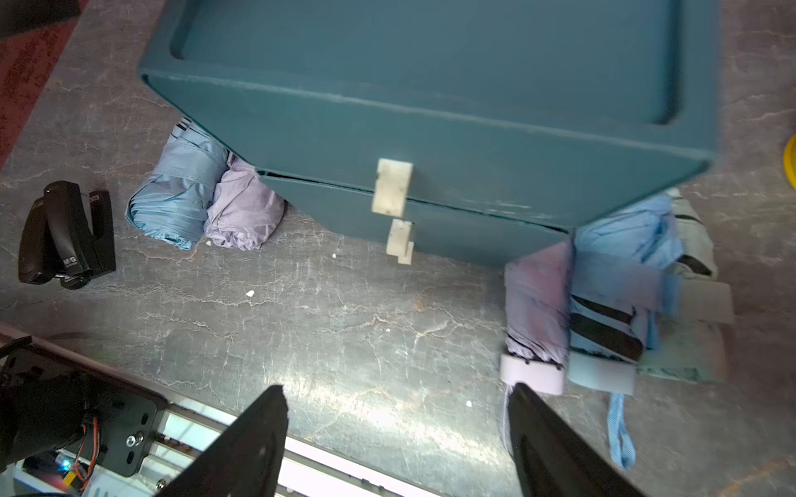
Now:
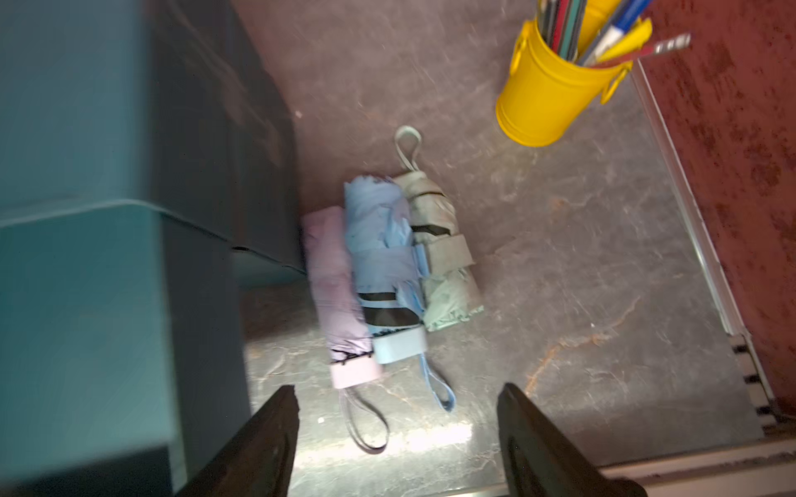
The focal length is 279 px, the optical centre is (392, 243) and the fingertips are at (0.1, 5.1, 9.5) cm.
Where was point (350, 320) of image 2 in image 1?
[551, 320]
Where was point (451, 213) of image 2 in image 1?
[713, 253]
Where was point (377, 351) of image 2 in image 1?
[572, 368]
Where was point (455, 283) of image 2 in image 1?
[702, 337]
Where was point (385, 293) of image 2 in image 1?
[621, 312]
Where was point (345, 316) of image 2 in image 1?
[547, 313]
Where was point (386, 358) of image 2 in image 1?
[585, 380]
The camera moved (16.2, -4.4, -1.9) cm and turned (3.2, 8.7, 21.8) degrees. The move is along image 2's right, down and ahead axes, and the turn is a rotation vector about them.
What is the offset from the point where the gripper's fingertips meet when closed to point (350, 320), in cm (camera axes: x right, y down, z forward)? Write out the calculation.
In image 1: (551, 320)
Lens distortion: small
Without the rotation = (551, 320) rotated by (-3.2, -8.7, -21.8) degrees = (519, 277)
Shift in x = 519 - 350 = 169 px
Pixels from centre = 519 - 392 = 127 px
Depth = (focal length × move right - pixels from centre × move ahead) / shift = (279 × 16.2 - 127 × (-1.9)) / 169 = (4519.8 - (-241.3)) / 169 = 4761.1 / 169 = 28.2 cm
Right of the camera ≈ -4.3 cm
Down from the camera ≈ 7.2 cm
Offset = (right, down, depth) - fingertips = (-4.3, 7.2, 28.2) - (0.1, 5.1, 9.5) = (-4.4, 2.1, 18.7) cm
Between the fingers? no
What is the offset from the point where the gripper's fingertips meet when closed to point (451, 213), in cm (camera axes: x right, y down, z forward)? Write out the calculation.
In image 1: (713, 253)
Lens distortion: small
Without the rotation = (713, 253) rotated by (-3.2, -8.7, -21.8) degrees = (615, 170)
Shift in x = 615 - 451 = 164 px
Pixels from centre = 615 - 392 = 223 px
Depth = (focal length × move right - pixels from centre × move ahead) / shift = (279 × 16.2 - 223 × (-1.9)) / 164 = (4519.8 - (-423.7)) / 164 = 4943.5 / 164 = 30.1 cm
Right of the camera ≈ 6.3 cm
Down from the camera ≈ -3.0 cm
Offset = (right, down, depth) - fingertips = (6.3, -3.0, 30.1) - (0.1, 5.1, 9.5) = (6.2, -8.1, 20.6) cm
Between the fingers? no
